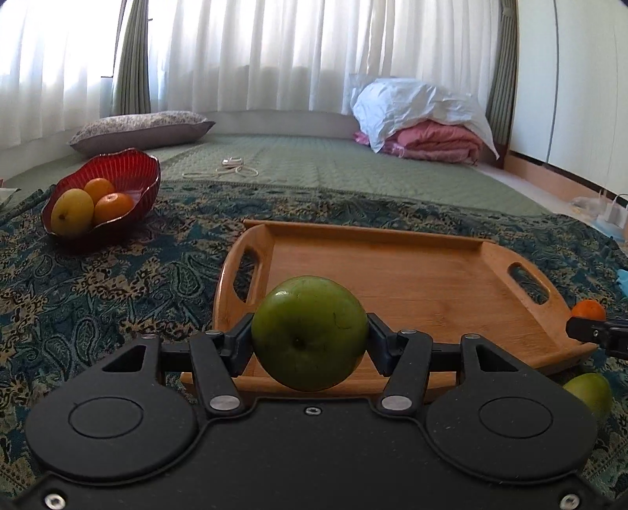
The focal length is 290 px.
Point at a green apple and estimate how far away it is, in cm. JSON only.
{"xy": [310, 334], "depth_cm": 11.4}
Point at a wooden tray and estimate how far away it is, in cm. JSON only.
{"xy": [510, 271], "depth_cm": 33.4}
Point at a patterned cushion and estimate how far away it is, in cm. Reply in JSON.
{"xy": [141, 128], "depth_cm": 102.3}
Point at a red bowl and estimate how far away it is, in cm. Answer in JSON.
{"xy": [130, 173], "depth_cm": 44.6}
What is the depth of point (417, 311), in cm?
26.8
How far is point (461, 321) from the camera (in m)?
0.26
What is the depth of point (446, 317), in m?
0.26
